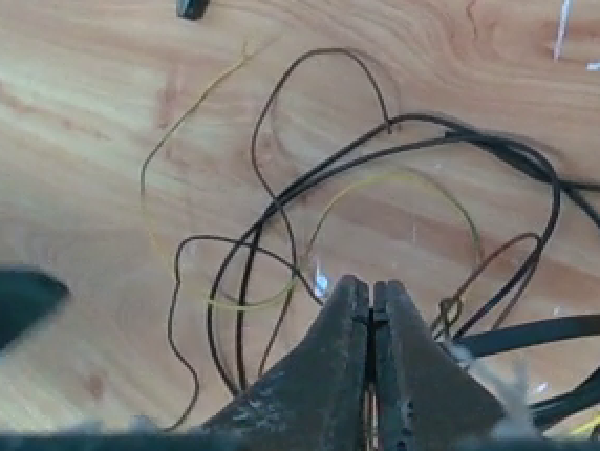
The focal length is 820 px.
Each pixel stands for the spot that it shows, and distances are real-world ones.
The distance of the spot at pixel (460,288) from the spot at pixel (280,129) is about 140mm.
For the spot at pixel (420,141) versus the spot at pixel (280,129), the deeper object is the spot at pixel (280,129).
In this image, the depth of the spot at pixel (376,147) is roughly 380mm.
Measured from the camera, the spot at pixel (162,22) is 512mm away.
